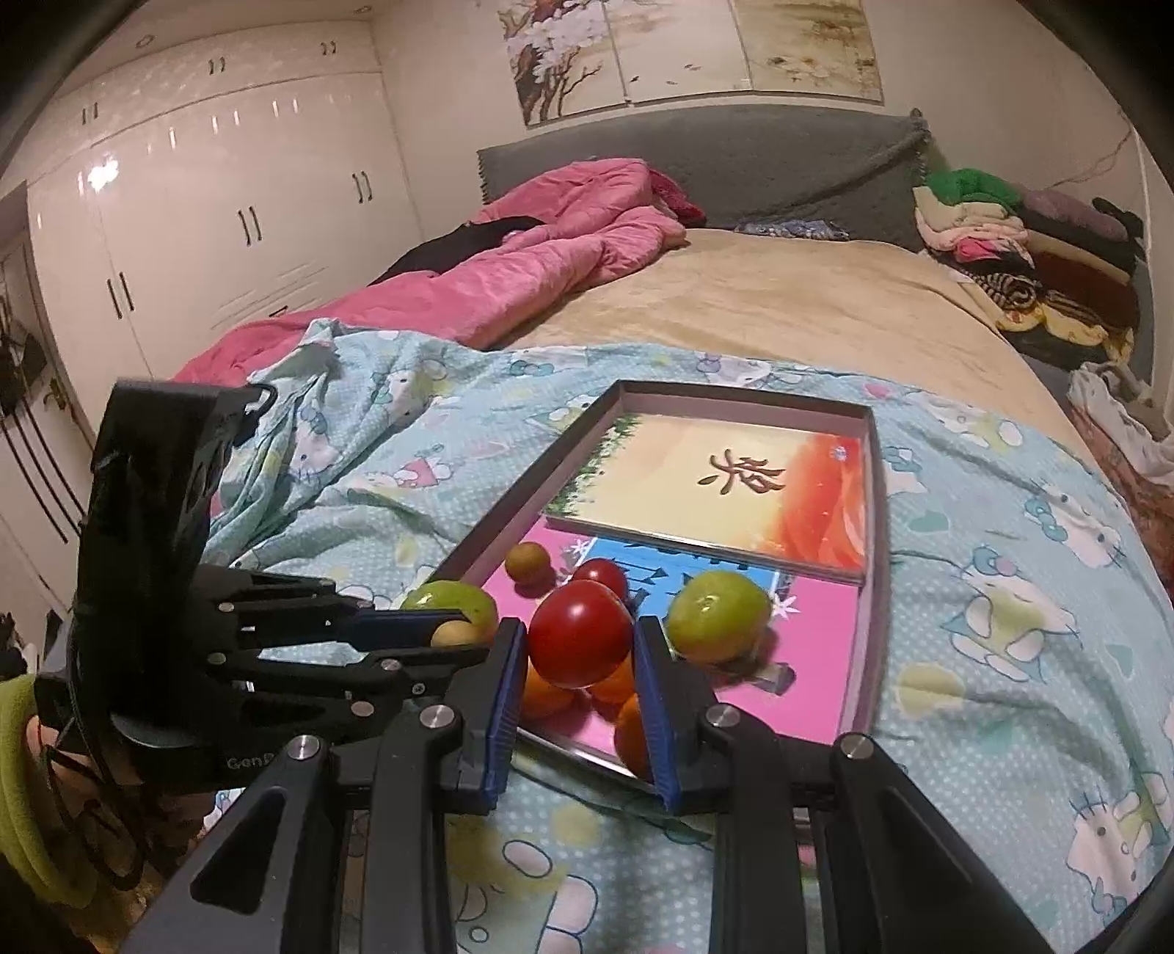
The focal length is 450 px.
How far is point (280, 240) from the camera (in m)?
1.619
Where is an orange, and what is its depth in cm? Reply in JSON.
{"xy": [629, 726], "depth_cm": 15.0}
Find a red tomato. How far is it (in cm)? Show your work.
Pixel: (580, 630)
Edges: (540, 675), (616, 598)
Span in pixels = sqrt((616 - 540)**2 + (675 - 598)**2) = 108 px
Real span ~ 2.9 cm
Distance from the camera = focal length * real span / span in pixels = 450 * 2.9 / 108 = 12.1 cm
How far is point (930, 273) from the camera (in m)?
0.744
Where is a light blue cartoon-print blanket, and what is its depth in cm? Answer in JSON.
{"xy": [360, 488], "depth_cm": 34.6}
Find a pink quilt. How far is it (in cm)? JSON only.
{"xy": [519, 273], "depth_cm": 70.4}
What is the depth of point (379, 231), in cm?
214.2
